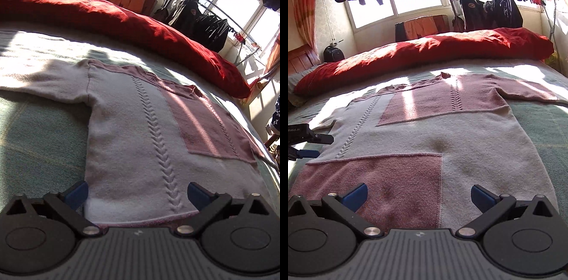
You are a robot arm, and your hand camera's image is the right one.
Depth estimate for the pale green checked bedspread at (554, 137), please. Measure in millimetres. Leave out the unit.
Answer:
218
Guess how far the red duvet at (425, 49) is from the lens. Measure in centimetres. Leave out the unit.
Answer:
71.6
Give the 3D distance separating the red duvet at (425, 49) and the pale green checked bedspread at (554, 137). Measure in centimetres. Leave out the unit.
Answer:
70.6
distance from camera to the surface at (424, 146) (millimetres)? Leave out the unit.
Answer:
251
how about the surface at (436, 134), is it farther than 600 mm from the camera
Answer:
nope
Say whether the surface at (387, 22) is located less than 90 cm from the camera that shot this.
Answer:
nope
